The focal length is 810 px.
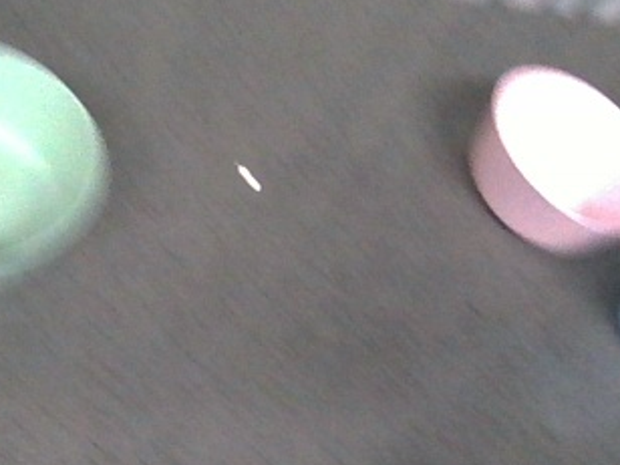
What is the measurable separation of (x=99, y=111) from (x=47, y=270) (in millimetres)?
109

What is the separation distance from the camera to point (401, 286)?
452 mm

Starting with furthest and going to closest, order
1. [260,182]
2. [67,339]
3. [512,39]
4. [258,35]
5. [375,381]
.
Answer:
[512,39]
[258,35]
[260,182]
[375,381]
[67,339]

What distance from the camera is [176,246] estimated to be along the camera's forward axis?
407 mm

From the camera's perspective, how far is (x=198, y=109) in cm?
46.8

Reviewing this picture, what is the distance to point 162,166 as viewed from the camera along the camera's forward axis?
0.432m

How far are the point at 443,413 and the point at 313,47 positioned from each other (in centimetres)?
25.9

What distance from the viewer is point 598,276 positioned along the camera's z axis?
0.519 m

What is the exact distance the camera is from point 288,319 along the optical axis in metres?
0.409

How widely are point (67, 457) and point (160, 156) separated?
17.8 cm

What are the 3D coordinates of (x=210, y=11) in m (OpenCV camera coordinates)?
(-0.065, -0.141, 0.523)

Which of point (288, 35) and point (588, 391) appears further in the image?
point (288, 35)

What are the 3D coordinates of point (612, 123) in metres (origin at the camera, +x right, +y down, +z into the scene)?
(0.194, -0.069, 0.544)

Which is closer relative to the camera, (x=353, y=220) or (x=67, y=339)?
(x=67, y=339)

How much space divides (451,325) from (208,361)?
0.481 feet

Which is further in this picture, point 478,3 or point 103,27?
point 478,3

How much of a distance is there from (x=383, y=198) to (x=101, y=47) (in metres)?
0.187

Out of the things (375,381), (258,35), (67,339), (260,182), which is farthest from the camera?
(258,35)

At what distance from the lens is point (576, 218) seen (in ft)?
1.541

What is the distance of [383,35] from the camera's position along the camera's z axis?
581mm

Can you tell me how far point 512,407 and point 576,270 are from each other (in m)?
0.121

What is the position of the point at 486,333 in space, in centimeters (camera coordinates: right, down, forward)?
(9.7, 5.7, 45.6)

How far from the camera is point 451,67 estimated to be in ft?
1.932
